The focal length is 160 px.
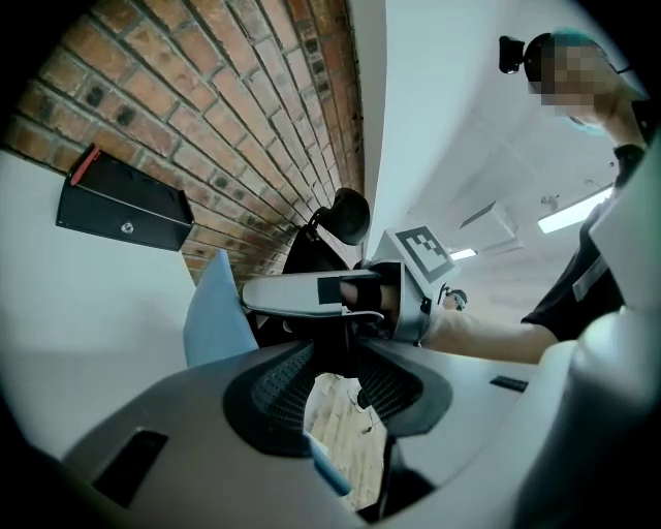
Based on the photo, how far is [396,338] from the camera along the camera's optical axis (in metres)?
0.109

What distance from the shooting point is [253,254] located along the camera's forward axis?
698 mm

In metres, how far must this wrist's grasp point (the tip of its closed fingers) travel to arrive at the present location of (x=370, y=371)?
0.036

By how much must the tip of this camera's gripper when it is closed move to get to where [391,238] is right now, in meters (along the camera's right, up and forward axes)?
(0.042, 0.074, 0.017)

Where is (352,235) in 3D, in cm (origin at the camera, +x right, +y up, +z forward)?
(6.6, 9.0, 51.5)

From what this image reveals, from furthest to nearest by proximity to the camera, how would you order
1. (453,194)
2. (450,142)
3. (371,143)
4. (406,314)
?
(453,194)
(450,142)
(371,143)
(406,314)

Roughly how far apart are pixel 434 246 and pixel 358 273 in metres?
0.082

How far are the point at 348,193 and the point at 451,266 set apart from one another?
1.694 feet

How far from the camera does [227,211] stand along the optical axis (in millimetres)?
433

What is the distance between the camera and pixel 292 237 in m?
0.862

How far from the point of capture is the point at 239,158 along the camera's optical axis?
339 mm

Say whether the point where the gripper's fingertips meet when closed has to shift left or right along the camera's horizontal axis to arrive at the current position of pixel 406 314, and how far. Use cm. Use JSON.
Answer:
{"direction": "right", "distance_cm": 4.6}

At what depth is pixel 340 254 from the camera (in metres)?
2.047

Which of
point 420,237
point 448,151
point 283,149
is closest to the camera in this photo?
point 420,237

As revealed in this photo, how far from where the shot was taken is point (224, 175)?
1.124 feet

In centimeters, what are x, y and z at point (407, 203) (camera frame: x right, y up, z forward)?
(120.4, 95.5, 230.4)

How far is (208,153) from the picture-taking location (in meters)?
0.267

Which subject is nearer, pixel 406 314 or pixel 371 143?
pixel 406 314

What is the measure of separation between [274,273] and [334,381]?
160.7 centimetres

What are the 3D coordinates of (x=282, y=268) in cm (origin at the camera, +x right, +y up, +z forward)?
(-34.4, -4.2, 103.7)

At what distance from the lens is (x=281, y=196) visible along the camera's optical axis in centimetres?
57.3

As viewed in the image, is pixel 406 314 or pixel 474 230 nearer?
pixel 406 314

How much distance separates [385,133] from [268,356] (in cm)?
71.1

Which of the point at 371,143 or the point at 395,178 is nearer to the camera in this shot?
the point at 371,143

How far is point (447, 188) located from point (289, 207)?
2.854m

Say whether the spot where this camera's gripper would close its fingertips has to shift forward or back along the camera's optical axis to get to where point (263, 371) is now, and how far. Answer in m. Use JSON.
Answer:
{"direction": "back", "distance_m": 0.058}

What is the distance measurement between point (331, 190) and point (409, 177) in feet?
3.004
